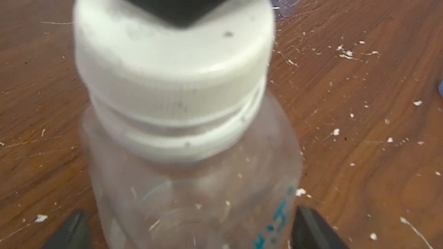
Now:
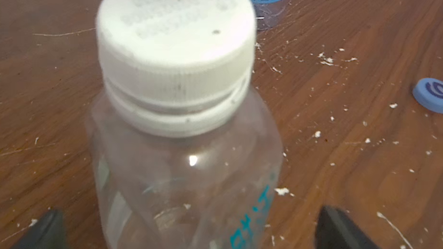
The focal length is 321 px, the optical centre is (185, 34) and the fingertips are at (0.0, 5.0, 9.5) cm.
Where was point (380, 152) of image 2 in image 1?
[403, 152]
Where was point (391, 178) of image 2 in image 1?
[415, 180]
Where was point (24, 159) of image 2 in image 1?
[30, 151]
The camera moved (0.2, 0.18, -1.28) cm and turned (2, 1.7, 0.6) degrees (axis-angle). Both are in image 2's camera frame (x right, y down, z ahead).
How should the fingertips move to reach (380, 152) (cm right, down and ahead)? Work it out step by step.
In image 1: (403, 152)
Lens distortion: small
With the camera's turn undone = (403, 152) rotated by (-2, -1.7, -0.6) degrees = (393, 160)
Shift in x = 393 - 380 = 13 px
Pixels from centre = 393 - 185 = 208 px
Depth = (focal length * move right - pixels from centre * move ahead) / shift = (321 * 0.2 - 208 * (-1.28)) / 13 = (64.2 - (-266.24)) / 13 = 330.44 / 13 = 25.4 cm
Right of the camera: about 15.4 cm
Down from the camera: about 8.7 cm
Offset = (right, down, depth) - fingertips = (15.4, 8.7, 25.4) - (0.0, 5.0, 9.5) = (15.4, 3.7, 15.9) cm
Between the fingers? no
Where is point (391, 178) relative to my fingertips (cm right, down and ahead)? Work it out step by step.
In image 1: (415, 180)
Lens distortion: small
With the camera's turn undone = (415, 180) rotated by (-2, -1.7, -0.6) degrees = (406, 188)
Shift in x = 406 - 391 = 15 px
Pixels from centre = 406 - 185 = 221 px
Depth = (focal length * move right - pixels from centre * move ahead) / shift = (321 * 0.2 - 221 * (-1.28)) / 15 = (64.2 - (-282.88)) / 15 = 347.08 / 15 = 23.1 cm
Right of the camera: about 14.8 cm
Down from the camera: about 9.6 cm
Offset = (right, down, depth) - fingertips = (14.8, 9.6, 23.1) - (0.0, 5.0, 9.5) = (14.8, 4.6, 13.6) cm
Between the fingers? no
